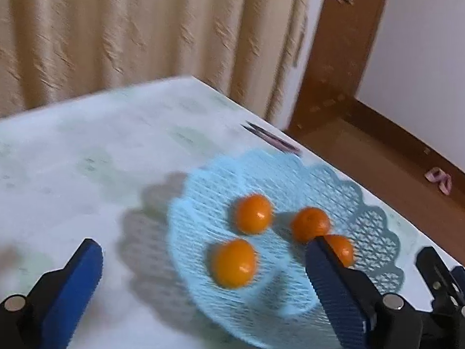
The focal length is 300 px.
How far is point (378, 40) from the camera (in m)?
1.90
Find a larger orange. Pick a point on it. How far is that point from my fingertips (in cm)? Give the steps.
Where the fingertips would meet: pixel (203, 238), depth ~ 13.1 cm
Larger orange: pixel (234, 263), depth ~ 22.9 cm
Forward = object depth - fingertip depth = 22.9 - 13.1 = 9.8 cm
Right of the fingertips ~ 2.4 cm
Down from the fingertips ~ 4.8 cm
Total distance = sqrt(forward**2 + right**2 + down**2) = sqrt(9.8**2 + 2.4**2 + 4.8**2) = 11.2 cm
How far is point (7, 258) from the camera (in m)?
0.23
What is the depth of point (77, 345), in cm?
18.2
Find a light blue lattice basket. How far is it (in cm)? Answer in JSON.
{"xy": [367, 224], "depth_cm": 27.1}
